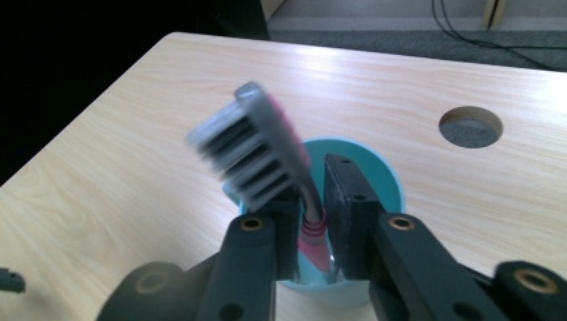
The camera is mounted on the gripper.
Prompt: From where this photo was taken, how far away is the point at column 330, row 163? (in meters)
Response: 0.098

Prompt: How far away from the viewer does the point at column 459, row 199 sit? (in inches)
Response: 9.0

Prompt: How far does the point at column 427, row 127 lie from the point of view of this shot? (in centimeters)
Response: 27.4

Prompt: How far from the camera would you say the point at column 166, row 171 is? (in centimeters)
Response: 34.8

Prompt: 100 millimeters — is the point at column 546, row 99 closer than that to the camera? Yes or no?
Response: no

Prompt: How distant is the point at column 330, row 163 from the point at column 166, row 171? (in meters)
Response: 0.295

